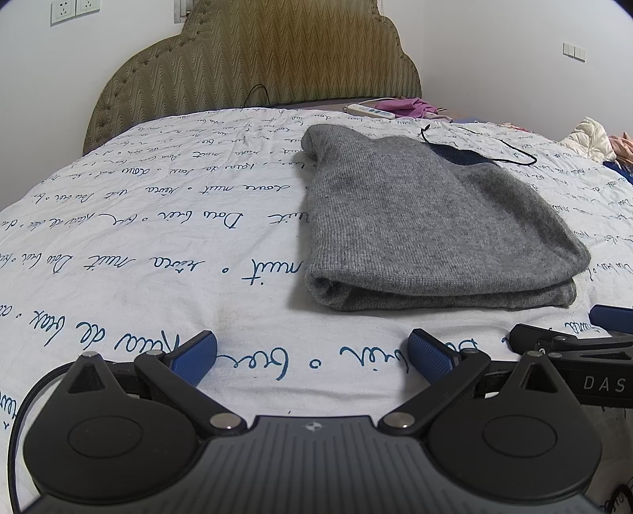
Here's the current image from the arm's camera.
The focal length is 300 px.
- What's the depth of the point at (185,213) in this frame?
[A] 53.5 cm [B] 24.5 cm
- [B] 24.5 cm
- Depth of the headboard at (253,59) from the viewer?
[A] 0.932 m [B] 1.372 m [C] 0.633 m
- [A] 0.932 m
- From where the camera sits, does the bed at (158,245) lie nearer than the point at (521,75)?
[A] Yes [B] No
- [A] Yes
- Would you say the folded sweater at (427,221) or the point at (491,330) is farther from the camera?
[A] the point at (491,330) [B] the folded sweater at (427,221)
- [B] the folded sweater at (427,221)
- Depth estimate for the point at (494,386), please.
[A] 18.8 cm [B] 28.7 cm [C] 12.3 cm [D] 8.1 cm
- [D] 8.1 cm
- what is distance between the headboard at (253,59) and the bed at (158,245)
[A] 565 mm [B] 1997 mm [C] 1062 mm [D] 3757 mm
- [C] 1062 mm
